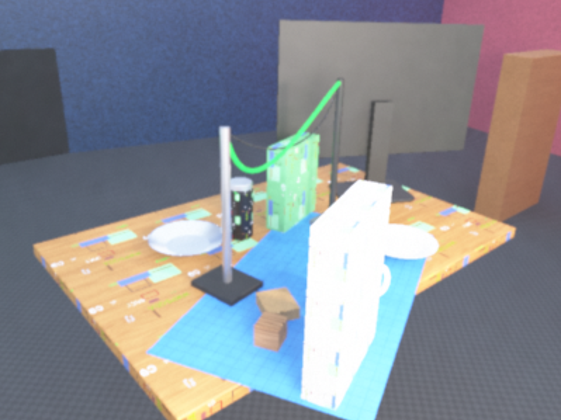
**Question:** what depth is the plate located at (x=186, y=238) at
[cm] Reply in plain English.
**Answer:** Somewhere near 120.1 cm.

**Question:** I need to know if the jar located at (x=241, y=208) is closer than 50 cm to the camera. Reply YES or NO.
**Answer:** NO.

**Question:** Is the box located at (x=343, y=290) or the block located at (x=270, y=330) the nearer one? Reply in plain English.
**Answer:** the box

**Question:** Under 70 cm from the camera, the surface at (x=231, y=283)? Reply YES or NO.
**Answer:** NO.

